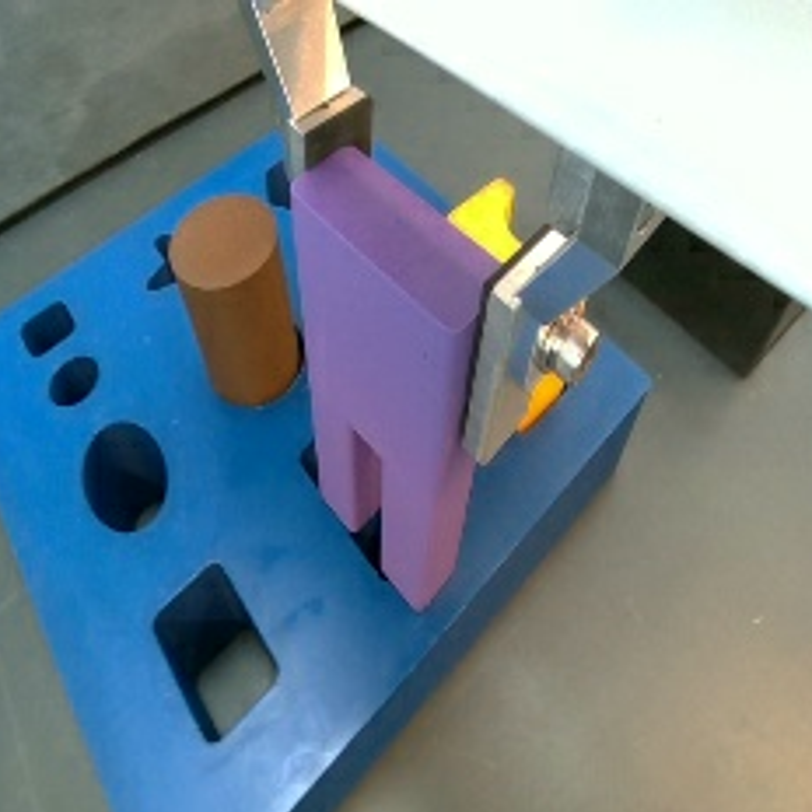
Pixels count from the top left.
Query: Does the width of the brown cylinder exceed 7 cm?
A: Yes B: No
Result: B
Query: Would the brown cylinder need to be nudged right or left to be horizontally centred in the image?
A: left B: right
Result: B
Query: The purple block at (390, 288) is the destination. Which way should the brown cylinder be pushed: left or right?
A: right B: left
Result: A
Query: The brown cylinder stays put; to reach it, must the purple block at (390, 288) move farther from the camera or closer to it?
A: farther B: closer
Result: A
